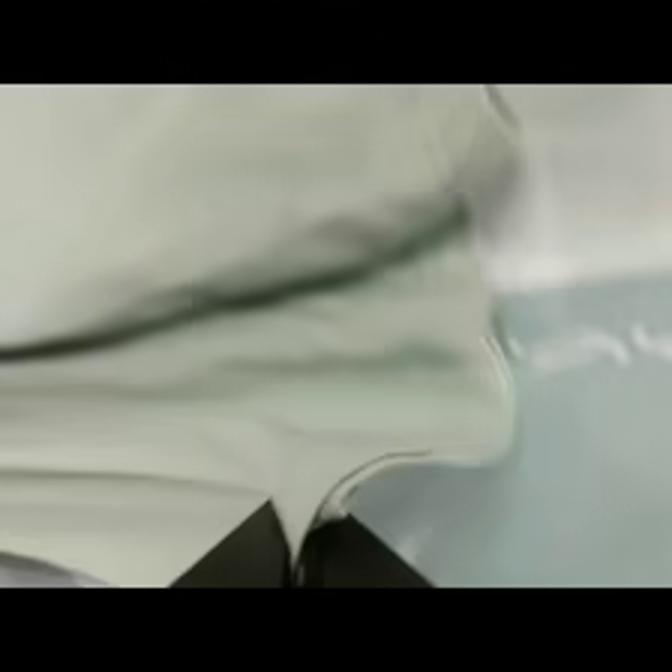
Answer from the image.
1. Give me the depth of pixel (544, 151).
0.199 meters
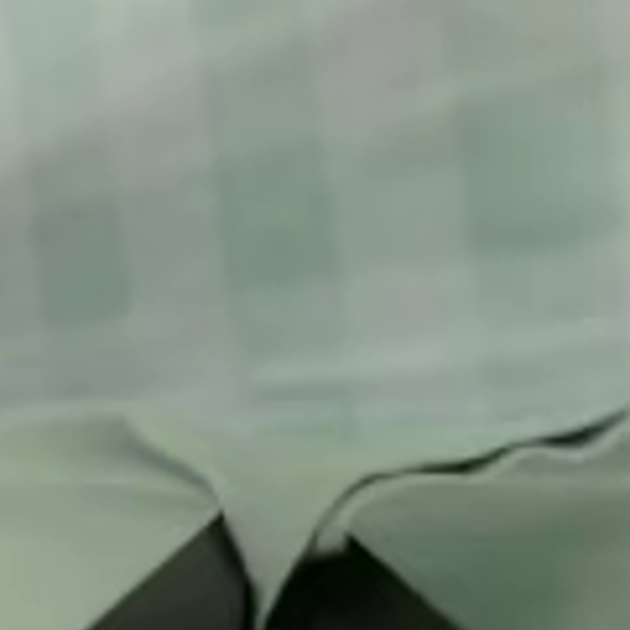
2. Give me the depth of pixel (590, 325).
0.278 meters
